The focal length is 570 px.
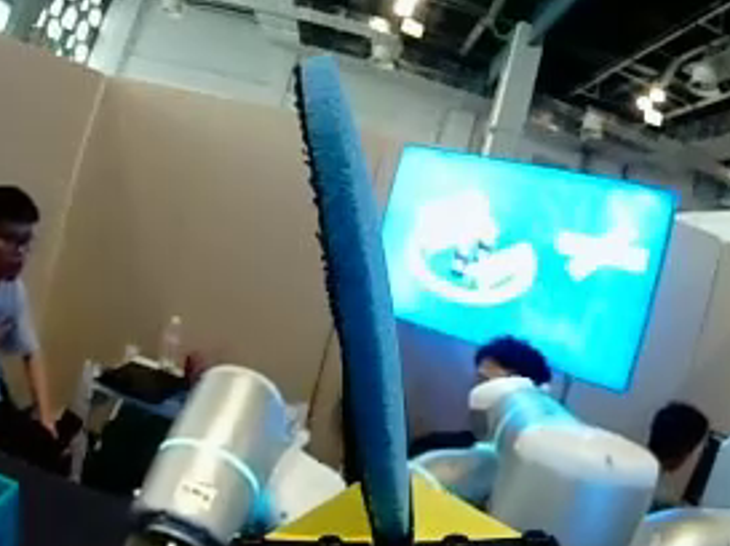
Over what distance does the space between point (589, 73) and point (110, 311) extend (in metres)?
6.407

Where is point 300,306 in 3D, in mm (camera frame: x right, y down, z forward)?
(-275, 143, 2414)

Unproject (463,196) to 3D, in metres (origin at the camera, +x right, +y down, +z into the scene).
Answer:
(0.351, -0.271, 1.980)

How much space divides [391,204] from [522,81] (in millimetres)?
4721

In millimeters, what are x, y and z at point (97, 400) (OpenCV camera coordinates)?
(-969, 459, 1849)

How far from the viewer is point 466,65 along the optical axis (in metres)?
7.440

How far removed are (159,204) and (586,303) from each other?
1.883 meters

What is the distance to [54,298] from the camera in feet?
8.294

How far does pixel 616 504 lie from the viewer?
0.354 metres

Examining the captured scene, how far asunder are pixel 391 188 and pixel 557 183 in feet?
2.644

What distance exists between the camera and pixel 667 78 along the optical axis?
593.9 cm

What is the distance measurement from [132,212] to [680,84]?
6.597m

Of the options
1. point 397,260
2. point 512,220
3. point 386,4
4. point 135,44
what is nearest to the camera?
point 512,220

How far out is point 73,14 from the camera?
622.7 cm

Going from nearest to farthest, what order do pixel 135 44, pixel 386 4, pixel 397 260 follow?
pixel 397 260
pixel 386 4
pixel 135 44

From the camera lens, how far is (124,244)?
2.497 m

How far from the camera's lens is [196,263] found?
245.9 centimetres

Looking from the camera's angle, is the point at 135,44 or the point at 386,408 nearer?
the point at 386,408

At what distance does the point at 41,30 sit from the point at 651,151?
332.24 inches

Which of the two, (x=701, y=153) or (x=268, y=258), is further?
(x=701, y=153)

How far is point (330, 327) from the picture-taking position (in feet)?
7.888

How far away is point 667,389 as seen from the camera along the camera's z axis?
7.108 feet
